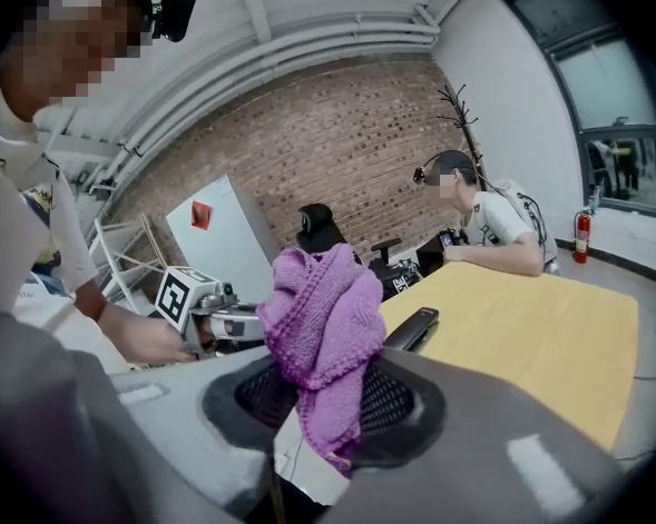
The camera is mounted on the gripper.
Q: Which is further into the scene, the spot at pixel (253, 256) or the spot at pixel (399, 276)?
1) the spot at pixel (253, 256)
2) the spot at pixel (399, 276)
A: 1)
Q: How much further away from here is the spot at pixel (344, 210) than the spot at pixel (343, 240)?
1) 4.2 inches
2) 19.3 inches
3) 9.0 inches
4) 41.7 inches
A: 3)
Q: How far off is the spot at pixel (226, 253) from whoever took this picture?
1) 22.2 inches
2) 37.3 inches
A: 2)
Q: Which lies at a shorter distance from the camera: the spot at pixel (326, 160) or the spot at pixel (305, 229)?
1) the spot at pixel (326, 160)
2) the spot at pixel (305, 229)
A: 2)
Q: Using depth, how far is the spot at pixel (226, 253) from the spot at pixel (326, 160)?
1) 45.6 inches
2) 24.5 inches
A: 1)
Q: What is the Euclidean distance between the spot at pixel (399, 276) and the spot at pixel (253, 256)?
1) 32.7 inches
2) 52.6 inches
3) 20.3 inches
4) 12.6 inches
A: 1)
